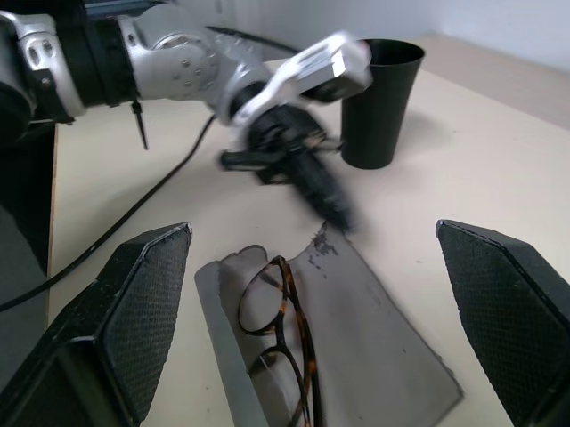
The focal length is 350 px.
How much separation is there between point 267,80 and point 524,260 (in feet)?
0.833

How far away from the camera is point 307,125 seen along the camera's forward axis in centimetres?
26.7

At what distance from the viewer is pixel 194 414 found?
0.202 m

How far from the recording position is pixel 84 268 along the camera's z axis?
0.297m

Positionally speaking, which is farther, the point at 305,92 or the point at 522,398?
the point at 305,92

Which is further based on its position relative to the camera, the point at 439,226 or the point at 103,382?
the point at 439,226

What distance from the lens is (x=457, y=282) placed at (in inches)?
3.60

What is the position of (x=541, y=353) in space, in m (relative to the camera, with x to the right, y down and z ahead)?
(0.046, 0.025, 0.061)

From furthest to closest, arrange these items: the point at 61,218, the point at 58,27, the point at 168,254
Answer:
1. the point at 61,218
2. the point at 58,27
3. the point at 168,254

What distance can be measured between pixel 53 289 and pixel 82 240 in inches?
2.15

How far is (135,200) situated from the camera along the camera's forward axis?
1.182 feet

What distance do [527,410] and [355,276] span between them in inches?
8.05

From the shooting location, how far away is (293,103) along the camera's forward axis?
10.81 inches

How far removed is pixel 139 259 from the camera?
7.1 cm

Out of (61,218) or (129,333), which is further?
(61,218)

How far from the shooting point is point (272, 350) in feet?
0.746

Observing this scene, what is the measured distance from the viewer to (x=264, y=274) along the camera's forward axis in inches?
10.81

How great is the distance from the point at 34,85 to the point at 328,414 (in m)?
0.273

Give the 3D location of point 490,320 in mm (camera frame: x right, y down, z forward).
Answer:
(45, 23, 76)

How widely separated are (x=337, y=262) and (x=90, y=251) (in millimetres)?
216

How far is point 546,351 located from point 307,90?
0.234m

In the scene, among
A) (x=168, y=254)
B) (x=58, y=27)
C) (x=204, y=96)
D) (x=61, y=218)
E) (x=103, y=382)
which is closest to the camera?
(x=103, y=382)

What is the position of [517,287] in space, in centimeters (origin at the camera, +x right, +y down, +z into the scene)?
(4.6, 1.4, 6.7)
